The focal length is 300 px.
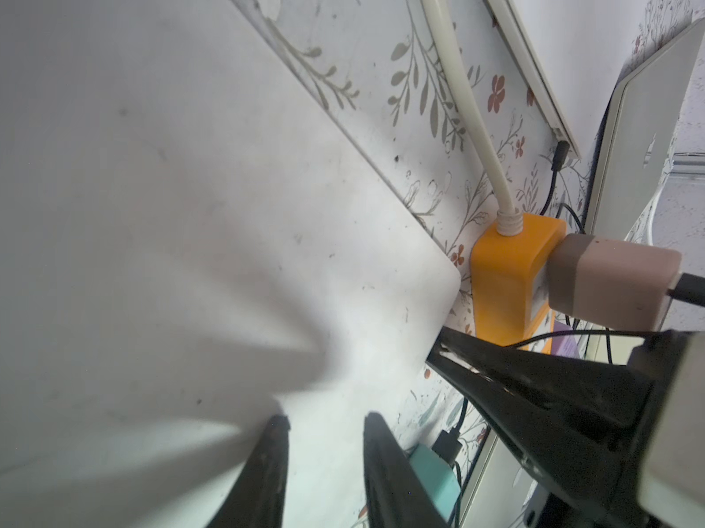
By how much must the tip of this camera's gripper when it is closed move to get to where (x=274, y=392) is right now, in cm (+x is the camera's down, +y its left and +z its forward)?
(-1.3, 1.8, -0.7)

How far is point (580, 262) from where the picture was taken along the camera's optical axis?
160 millimetres

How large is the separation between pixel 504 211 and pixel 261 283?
0.133 meters

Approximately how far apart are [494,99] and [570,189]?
0.482 feet

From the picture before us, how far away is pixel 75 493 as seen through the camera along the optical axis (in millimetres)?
59

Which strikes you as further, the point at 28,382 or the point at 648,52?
the point at 648,52

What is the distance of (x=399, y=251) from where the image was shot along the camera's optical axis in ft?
0.368

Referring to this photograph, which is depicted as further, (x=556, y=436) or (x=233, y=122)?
(x=556, y=436)

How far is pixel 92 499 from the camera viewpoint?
6.2 cm

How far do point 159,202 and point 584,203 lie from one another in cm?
33.1

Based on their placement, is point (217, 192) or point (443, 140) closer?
point (217, 192)

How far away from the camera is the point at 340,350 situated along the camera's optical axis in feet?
0.339

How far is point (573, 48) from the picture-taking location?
157 millimetres

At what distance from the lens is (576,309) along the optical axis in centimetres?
17.3

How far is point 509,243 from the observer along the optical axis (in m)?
0.163

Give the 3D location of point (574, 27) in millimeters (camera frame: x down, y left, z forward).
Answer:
(-109, -108, 151)

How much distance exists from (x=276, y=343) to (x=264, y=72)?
0.064 metres

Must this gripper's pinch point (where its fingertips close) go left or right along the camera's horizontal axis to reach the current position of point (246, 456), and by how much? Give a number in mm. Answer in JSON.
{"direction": "left", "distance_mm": 26}

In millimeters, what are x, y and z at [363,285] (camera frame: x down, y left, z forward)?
(7, -3, 103)

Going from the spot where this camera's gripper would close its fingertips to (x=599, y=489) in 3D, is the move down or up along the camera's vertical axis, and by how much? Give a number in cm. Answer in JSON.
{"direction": "down", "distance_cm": 1.9}

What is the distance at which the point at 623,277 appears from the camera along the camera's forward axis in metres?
0.149

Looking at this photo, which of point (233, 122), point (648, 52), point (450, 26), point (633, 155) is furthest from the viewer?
point (633, 155)

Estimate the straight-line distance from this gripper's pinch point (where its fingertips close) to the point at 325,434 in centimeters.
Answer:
2.0

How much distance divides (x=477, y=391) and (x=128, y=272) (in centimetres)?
13.4

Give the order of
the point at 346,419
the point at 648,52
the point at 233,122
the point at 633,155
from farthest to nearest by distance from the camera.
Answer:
the point at 633,155
the point at 648,52
the point at 346,419
the point at 233,122

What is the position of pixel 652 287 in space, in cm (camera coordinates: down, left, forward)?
(1.0, -13.5, 14.3)

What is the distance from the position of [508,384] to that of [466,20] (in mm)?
138
